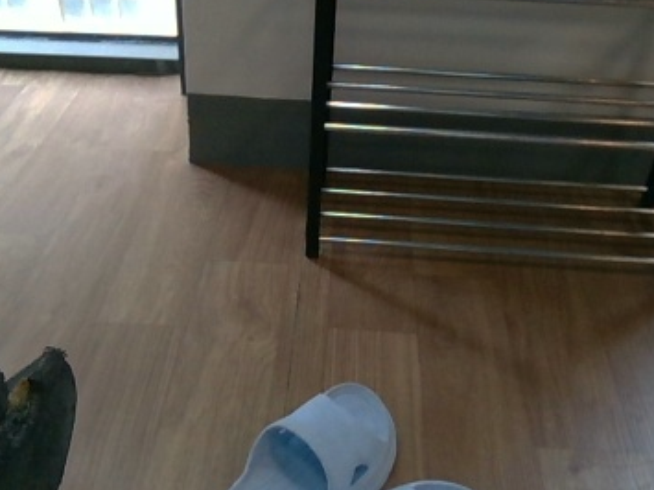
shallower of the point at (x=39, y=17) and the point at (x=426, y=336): The point at (x=426, y=336)
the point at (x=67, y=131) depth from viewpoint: 121.7 cm
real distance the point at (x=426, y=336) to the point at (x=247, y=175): 41.6 cm
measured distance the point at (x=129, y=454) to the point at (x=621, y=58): 83.3 cm
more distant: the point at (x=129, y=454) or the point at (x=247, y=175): The point at (x=247, y=175)
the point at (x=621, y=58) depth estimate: 104.0 cm
